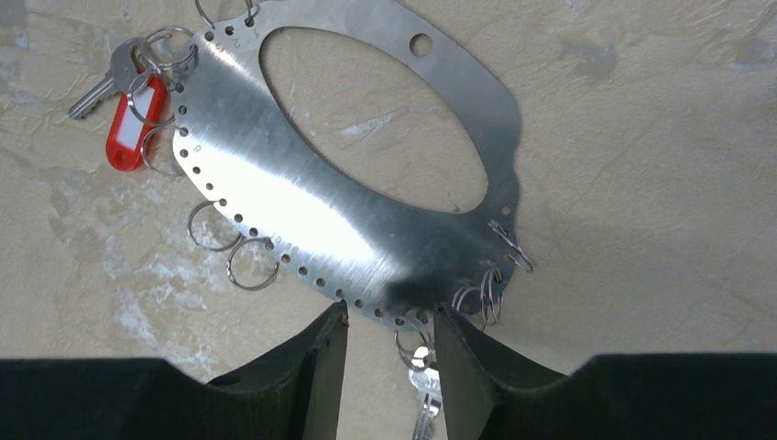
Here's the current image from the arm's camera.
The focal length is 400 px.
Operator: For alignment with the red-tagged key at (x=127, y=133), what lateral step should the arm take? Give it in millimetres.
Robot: 121 mm left
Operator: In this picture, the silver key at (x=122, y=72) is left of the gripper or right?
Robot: Left
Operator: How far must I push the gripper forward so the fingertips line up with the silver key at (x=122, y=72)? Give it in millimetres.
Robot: 93 mm
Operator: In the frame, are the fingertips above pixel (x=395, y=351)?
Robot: Yes
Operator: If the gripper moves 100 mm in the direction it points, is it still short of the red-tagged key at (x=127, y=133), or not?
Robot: No
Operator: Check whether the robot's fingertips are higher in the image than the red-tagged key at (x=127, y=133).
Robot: No
